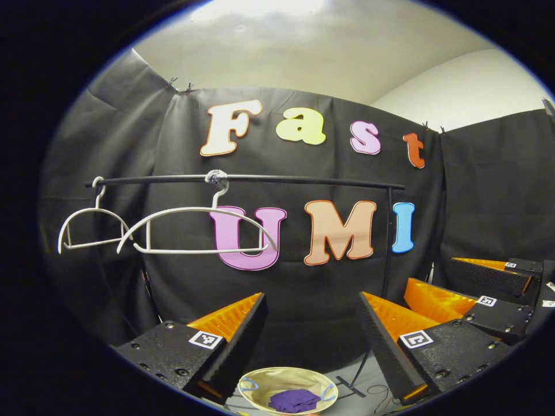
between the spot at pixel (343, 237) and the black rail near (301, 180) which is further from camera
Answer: I'd go with the spot at pixel (343, 237).
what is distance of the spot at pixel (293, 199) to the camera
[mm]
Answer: That's 738mm.
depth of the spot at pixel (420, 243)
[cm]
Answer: Its depth is about 72.8cm.
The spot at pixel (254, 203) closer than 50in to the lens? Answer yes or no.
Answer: Yes.
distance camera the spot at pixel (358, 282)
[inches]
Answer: 28.5in from the camera.
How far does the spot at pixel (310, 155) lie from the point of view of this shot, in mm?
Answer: The camera is 764mm from the spot at pixel (310, 155).
